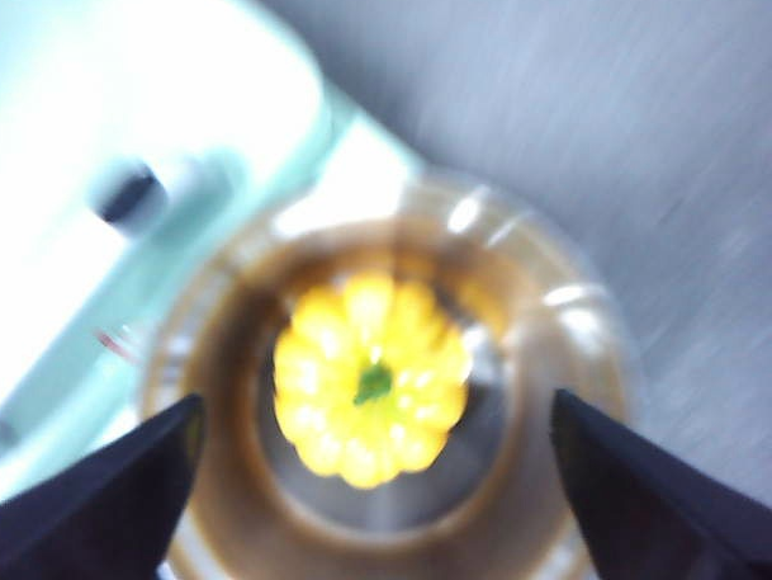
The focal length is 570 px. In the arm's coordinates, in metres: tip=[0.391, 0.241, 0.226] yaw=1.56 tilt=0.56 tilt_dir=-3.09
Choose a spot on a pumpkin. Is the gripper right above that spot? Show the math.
Pumpkin: at (369, 391)
Going straight down, the gripper lands at: (385, 400)
Error right in the picture: about -0.006 m
Error up in the picture: about 0.003 m
Picture right, in the arm's axes = (cos(yaw), sin(yaw)) = (cos(1.56), sin(1.56)) = (0.011, 1.000)
Picture up, in the arm's axes = (-sin(yaw), cos(yaw)) = (-1.000, 0.011)
Move = error right * picture right + error up * picture up = -0.006 * (0.011, 1.000) + 0.003 * (-1.000, 0.011) = (-0.003, -0.006) m
Target = tip + move = (0.391, 0.241) + (-0.003, -0.006) = (0.388, 0.235) m
Distance to move = sqrt((-0.003)^2 + (-0.006)^2) = 0.007 m
Lined up (within 0.02 m)? 0.007 < 0.02, so yes
